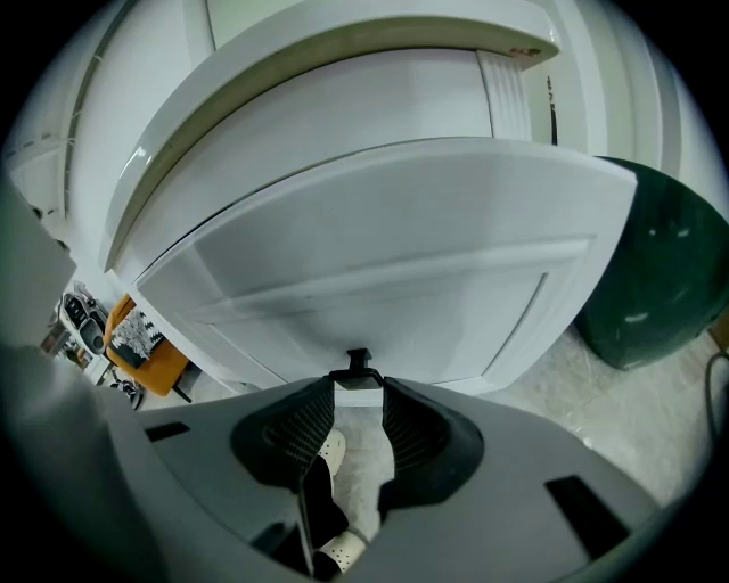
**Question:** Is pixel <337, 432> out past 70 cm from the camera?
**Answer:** No

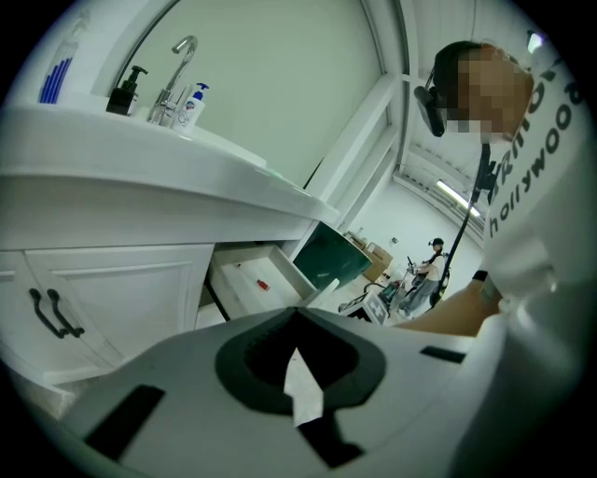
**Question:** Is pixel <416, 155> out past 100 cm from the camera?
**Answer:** Yes

